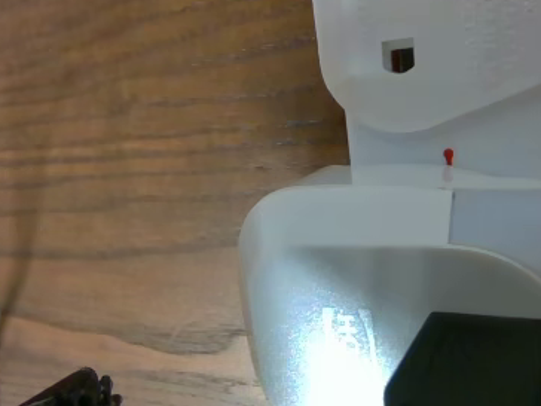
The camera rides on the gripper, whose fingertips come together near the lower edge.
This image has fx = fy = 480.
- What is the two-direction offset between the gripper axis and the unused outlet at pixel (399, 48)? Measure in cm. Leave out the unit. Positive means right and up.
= (+1.3, +6.3)
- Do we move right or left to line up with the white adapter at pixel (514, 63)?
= right
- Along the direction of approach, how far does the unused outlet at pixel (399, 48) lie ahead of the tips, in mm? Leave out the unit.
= 21
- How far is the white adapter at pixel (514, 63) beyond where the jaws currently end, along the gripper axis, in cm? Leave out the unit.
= 1.3
